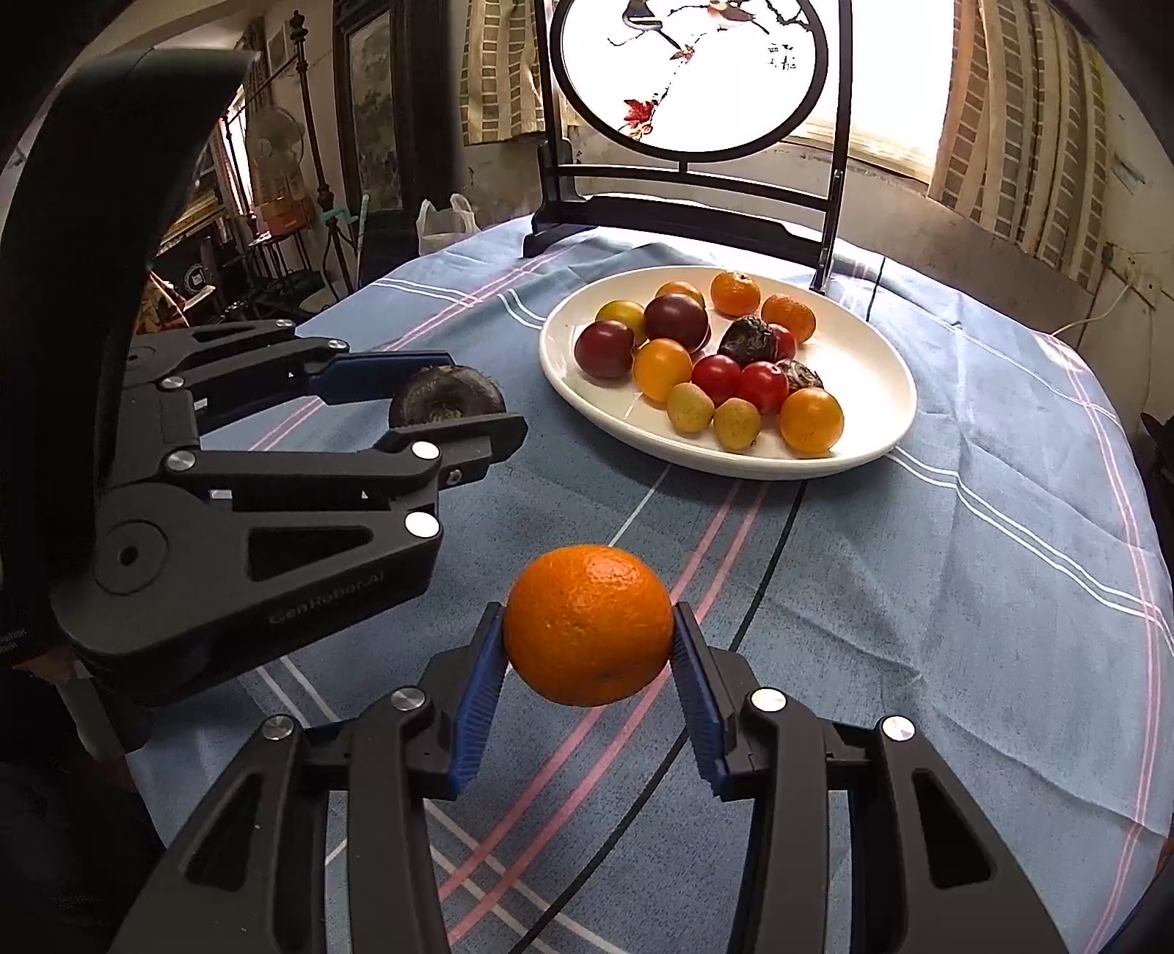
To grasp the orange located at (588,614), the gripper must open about 4 cm.
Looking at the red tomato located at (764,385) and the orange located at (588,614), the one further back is the red tomato.
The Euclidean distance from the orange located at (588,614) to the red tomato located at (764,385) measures 18 cm.
